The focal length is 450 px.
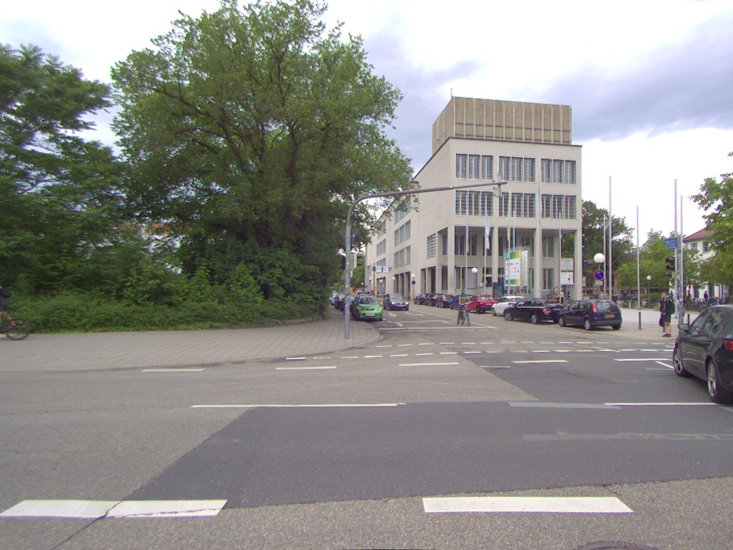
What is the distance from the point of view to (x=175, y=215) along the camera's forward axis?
2481 cm

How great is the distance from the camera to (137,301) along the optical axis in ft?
59.3

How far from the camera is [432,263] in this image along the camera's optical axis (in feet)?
200

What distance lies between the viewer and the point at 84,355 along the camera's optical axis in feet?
37.1

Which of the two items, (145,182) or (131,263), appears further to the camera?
(145,182)

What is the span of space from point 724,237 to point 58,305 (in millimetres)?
27648

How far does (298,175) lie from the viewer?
24.8 metres

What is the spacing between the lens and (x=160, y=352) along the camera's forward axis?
39.7 feet

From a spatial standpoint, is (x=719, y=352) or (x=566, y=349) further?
(x=566, y=349)

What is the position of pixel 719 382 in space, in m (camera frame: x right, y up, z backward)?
(4.78, -1.39, -5.84)

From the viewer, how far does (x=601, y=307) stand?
21.2 metres

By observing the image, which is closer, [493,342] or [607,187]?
[493,342]

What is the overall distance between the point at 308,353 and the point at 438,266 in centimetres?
4703

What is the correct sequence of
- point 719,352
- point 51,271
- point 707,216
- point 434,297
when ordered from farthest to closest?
point 434,297
point 707,216
point 51,271
point 719,352

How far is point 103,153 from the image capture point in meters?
20.8

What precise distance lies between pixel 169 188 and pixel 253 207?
710 centimetres

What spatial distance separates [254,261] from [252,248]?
1147 millimetres

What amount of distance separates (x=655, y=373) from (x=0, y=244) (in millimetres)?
20030

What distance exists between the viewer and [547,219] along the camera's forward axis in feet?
177

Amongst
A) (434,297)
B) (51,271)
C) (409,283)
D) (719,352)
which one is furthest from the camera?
(409,283)

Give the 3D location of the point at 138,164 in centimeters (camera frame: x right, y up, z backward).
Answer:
(-1046, 486, -2137)

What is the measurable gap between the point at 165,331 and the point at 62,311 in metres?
3.85

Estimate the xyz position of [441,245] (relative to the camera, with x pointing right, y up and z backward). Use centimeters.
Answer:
(984, 364, -5823)
